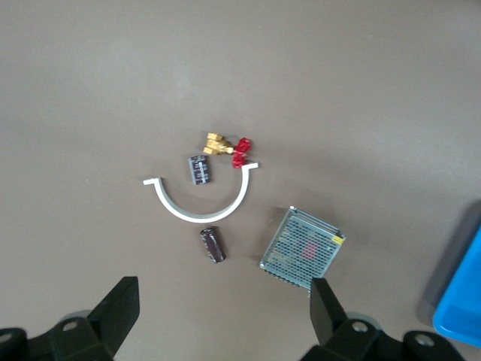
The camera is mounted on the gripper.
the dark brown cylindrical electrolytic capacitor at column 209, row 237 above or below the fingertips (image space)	Above
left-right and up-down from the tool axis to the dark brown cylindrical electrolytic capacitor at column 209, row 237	Left 50 mm, then down 64 mm
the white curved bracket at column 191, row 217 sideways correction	Left 81 mm
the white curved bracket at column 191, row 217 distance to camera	515 mm
